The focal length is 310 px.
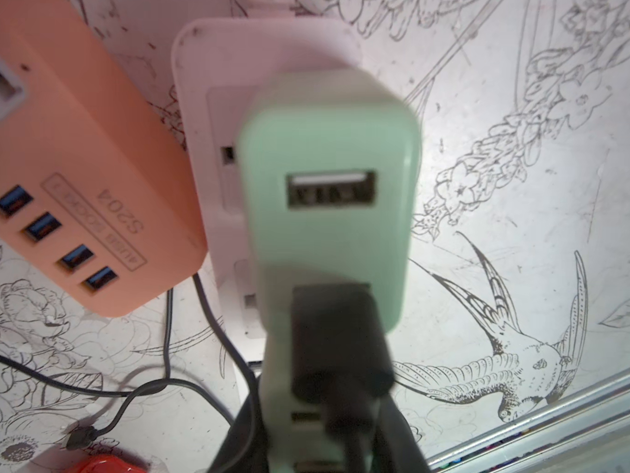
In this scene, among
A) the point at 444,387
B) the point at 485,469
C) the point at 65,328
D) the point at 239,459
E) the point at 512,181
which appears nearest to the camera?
the point at 239,459

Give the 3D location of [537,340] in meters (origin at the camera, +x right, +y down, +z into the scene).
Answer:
(0.127, 0.055, 0.178)

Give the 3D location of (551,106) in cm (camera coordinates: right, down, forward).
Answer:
(9.0, -4.6, 11.3)

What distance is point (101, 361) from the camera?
167mm

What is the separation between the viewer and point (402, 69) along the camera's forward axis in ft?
0.343

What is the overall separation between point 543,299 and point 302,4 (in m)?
0.173

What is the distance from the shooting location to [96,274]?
0.351 feet

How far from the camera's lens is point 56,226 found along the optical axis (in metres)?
0.096

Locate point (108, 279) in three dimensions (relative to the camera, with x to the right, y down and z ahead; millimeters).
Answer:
(-69, 13, 107)

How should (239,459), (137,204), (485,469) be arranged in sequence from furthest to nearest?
(485,469)
(137,204)
(239,459)

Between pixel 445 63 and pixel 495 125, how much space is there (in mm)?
32

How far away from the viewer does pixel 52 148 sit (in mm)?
83

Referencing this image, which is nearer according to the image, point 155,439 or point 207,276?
point 207,276

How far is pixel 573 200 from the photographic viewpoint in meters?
0.134

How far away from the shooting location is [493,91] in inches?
4.32

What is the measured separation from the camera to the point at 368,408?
0.134 feet

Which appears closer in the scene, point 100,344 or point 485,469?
point 100,344

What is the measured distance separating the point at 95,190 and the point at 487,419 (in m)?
0.252

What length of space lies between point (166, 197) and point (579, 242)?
179mm

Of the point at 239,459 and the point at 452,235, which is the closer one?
the point at 239,459

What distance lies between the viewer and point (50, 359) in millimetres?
165

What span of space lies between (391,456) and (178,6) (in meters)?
0.126

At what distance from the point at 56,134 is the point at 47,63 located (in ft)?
0.053
